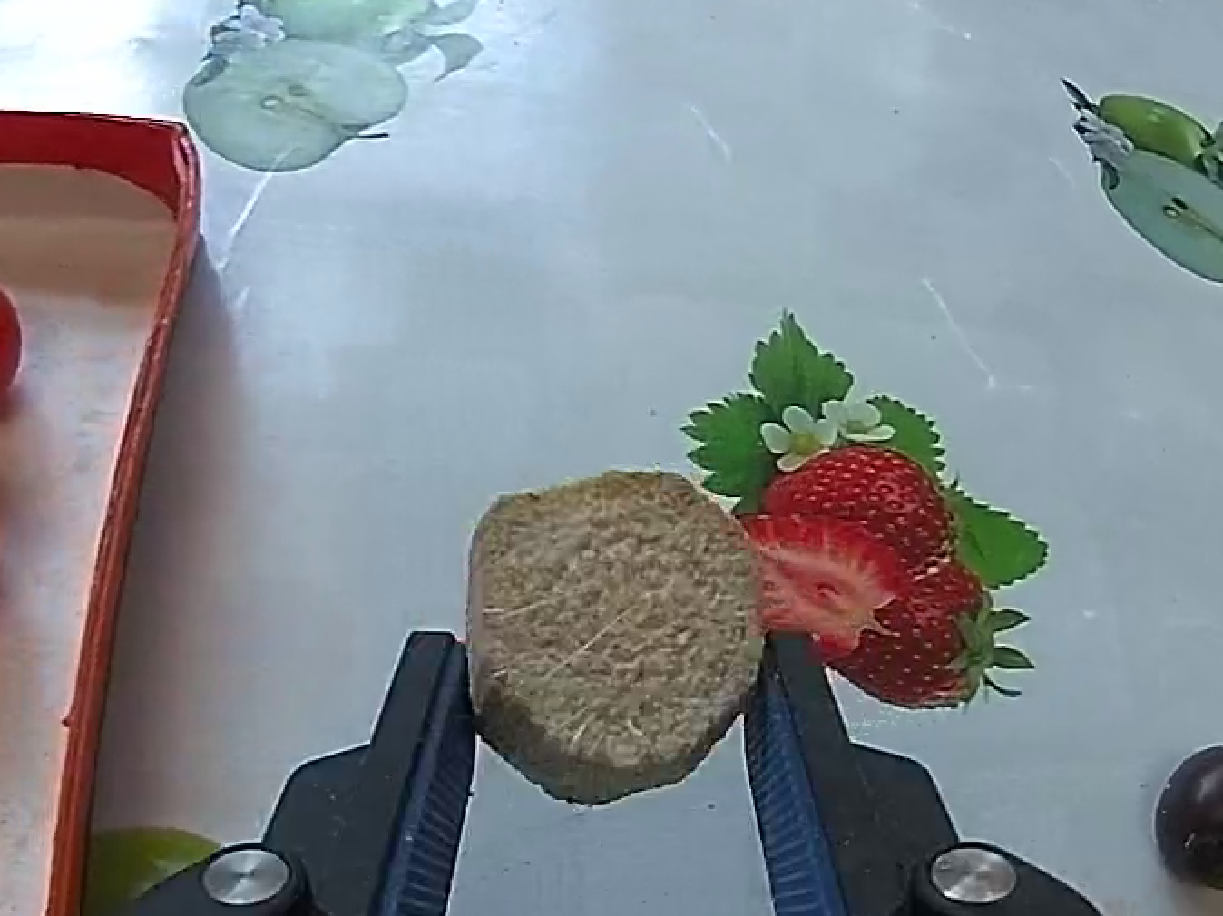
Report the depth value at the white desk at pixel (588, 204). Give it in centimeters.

27.7 centimeters

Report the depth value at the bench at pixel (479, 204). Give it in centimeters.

27.1 centimeters

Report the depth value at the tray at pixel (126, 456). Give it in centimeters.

18.0 centimeters

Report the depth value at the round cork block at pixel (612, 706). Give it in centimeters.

10.5 centimeters

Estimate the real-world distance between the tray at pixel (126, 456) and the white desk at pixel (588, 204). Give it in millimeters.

137 millimeters

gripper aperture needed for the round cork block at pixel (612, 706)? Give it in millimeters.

30 millimeters

